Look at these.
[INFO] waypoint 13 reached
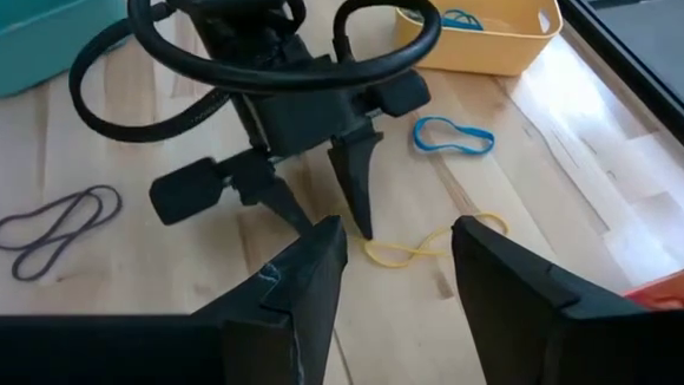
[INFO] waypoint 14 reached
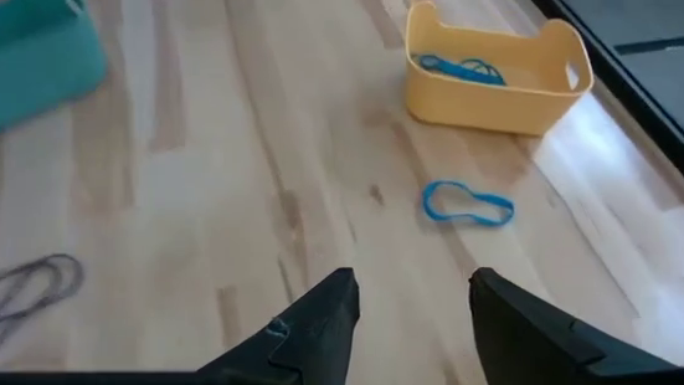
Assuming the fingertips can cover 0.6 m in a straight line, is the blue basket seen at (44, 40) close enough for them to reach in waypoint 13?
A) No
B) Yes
B) Yes
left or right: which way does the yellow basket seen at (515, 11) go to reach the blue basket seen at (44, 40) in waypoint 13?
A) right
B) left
B) left
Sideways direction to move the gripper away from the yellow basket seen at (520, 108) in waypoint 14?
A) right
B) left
B) left
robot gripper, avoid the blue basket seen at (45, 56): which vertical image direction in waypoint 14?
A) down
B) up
A) down
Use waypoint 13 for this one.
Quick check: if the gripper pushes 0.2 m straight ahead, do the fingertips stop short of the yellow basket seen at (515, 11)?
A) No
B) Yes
B) Yes
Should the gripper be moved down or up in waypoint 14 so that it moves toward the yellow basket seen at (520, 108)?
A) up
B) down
A) up
